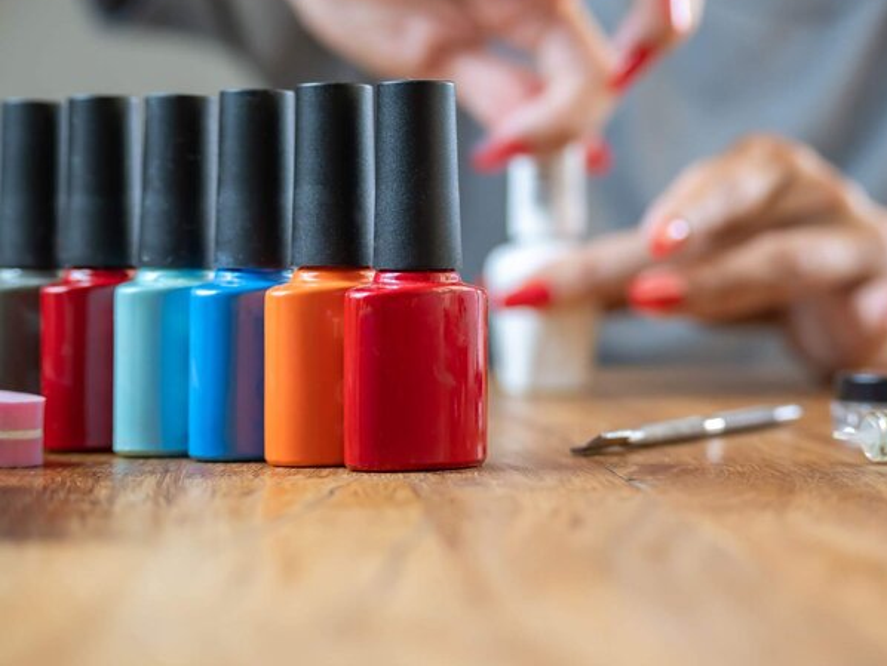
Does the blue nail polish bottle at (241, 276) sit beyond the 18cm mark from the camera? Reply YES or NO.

YES

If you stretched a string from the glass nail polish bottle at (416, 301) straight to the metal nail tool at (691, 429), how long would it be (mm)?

About 95mm.

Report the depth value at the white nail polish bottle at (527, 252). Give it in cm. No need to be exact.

Somewhere near 64cm.

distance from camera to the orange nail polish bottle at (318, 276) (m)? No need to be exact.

I'd estimate 0.42m.

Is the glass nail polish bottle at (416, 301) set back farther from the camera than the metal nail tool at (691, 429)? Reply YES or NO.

NO

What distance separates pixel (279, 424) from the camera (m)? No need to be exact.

0.41m or so.

